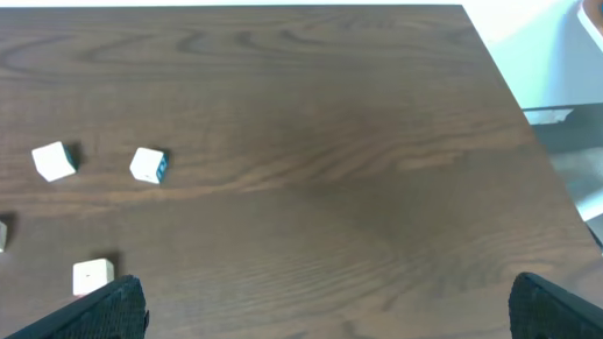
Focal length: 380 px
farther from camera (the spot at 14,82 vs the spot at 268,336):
The spot at 14,82.
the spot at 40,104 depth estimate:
51 cm.
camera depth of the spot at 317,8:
68 cm.
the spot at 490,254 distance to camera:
50 cm.
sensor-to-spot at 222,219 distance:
47 cm.
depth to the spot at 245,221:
47 cm.
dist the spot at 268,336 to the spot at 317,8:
54 cm.
